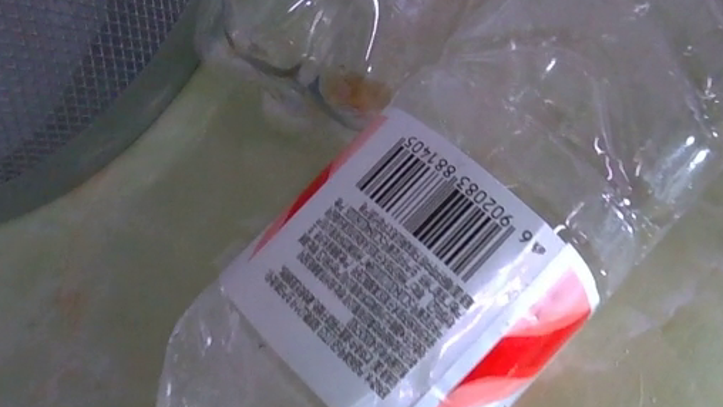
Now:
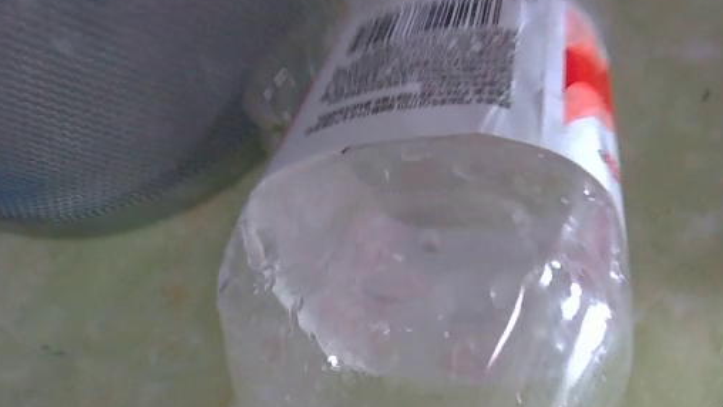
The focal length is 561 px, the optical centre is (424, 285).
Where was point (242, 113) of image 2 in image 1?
[122, 47]
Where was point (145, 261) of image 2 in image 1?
[29, 261]
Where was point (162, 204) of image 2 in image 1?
[42, 181]
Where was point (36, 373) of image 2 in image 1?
out of view
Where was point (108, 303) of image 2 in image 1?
out of view
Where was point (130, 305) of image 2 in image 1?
[14, 322]
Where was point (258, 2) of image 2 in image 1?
out of view
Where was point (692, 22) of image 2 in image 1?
out of view
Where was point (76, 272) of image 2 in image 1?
out of view
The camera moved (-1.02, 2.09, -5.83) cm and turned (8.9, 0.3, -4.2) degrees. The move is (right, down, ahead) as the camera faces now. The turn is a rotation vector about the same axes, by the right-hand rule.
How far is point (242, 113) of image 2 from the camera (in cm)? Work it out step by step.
Same point in image 1: (122, 47)
Lens distortion: small
With the camera's turn undone = (122, 47) rotated by (-8.9, -0.3, 4.2) degrees = (149, 124)
Disparity in x = 149 - 242 = -93 px
Pixels from centre = 149 - 424 = -275 px
Depth = (focal length * move right - pixels from centre * move ahead) / disparity = (561 * (-1.02) - (-275) * (-5.83)) / (-93) = (-572.22 - 1603.25) / (-93) = -2175.47 / (-93) = 23.4 cm
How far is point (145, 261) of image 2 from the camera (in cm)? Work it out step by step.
Same point in image 1: (29, 261)
Lens distortion: small
With the camera's turn undone = (29, 261) rotated by (-8.9, -0.3, 4.2) degrees = (24, 319)
Disparity in x = 24 - 145 = -121 px
Pixels from centre = 24 - 424 = -400 px
Depth = (focal length * move right - pixels from centre * move ahead) / disparity = (561 * (-1.02) - (-400) * (-5.83)) / (-121) = (-572.22 - 2332) / (-121) = -2904.22 / (-121) = 24.0 cm
